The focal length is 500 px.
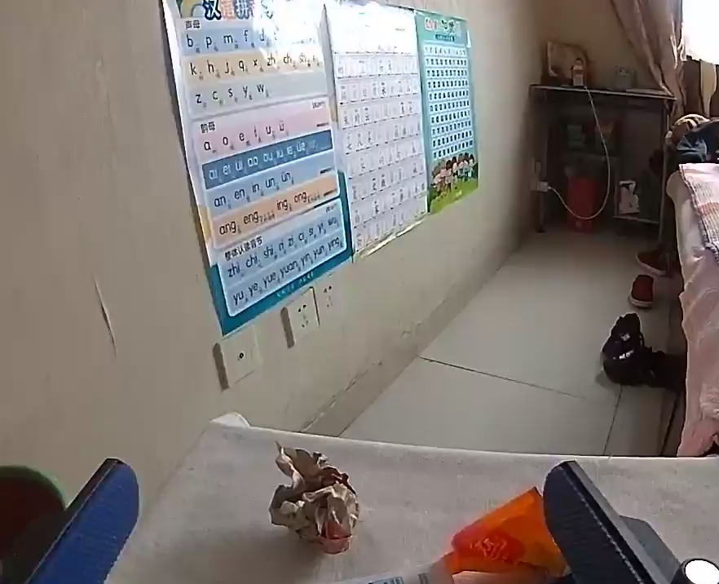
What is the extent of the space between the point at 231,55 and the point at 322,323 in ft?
1.91

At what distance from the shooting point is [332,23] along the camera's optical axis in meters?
0.94

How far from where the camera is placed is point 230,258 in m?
0.83

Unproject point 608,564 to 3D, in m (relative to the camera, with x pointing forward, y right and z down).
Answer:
(0.072, 0.045, 0.048)

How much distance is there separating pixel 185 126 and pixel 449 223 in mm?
1019

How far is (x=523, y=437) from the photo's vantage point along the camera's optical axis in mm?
1113

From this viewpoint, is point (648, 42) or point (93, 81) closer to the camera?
point (93, 81)

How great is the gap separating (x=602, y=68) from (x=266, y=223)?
2305 millimetres

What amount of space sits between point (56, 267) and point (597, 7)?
273.4 cm

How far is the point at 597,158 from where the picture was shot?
7.528 ft

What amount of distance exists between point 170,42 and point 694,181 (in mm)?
1626

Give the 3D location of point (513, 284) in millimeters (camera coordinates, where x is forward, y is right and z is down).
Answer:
(1885, 599, -35)

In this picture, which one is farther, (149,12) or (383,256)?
(383,256)

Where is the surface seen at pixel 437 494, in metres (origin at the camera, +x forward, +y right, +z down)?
(0.407, 0.069, 0.175)

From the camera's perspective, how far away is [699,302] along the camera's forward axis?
0.72 meters

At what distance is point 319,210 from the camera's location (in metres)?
1.01

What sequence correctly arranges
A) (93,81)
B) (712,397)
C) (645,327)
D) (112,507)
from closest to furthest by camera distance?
(112,507), (712,397), (93,81), (645,327)

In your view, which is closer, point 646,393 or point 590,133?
point 646,393

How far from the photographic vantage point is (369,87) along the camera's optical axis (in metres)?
1.09

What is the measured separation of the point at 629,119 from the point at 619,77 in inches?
9.58

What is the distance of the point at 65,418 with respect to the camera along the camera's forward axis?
0.59 meters

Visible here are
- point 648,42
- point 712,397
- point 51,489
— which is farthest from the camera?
point 648,42

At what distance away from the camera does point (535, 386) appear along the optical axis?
129.2 centimetres
